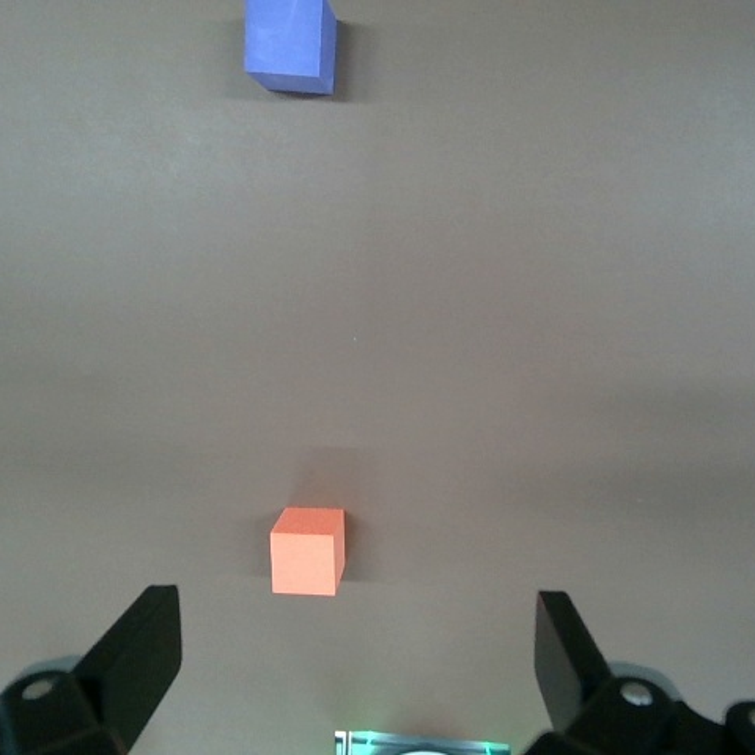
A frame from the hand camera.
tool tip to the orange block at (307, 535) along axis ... 39.2 centimetres
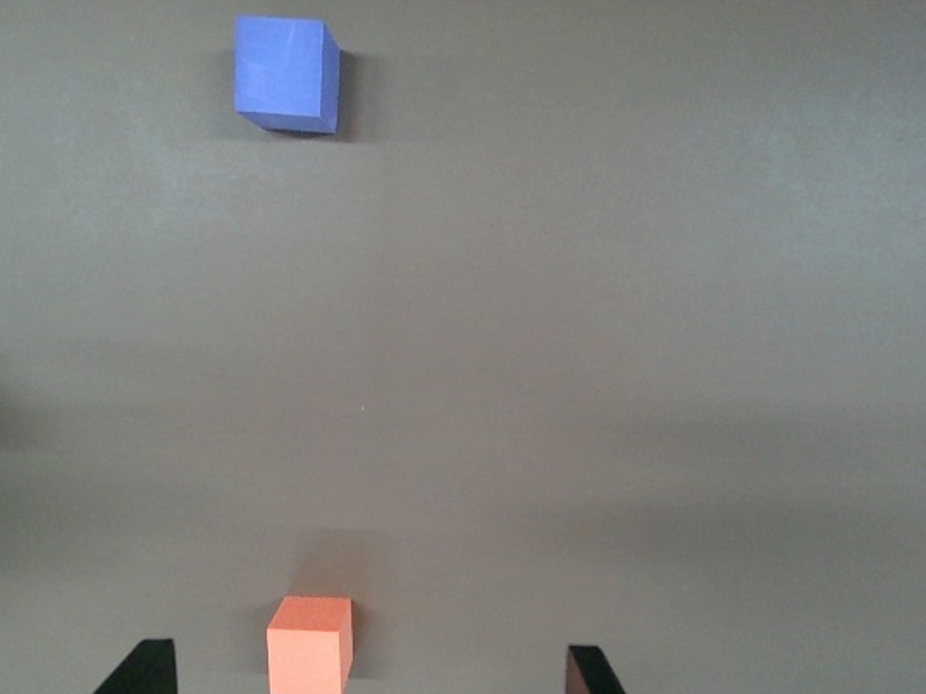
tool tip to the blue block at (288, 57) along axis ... 31.5 centimetres
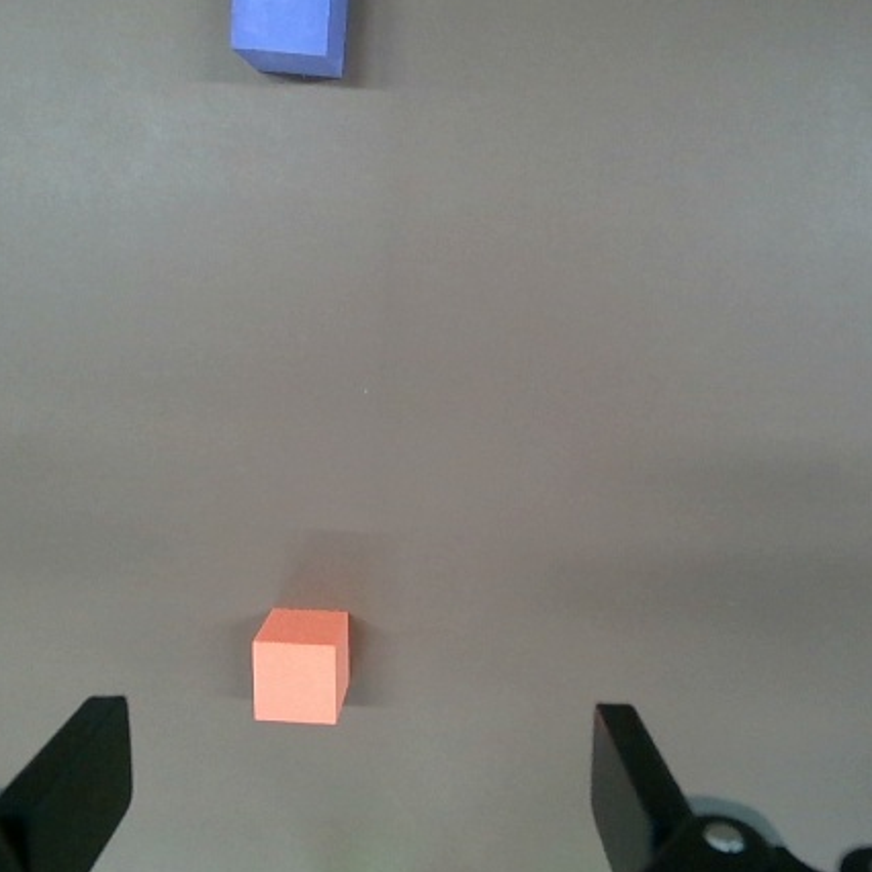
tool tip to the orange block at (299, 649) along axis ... 39.2 centimetres
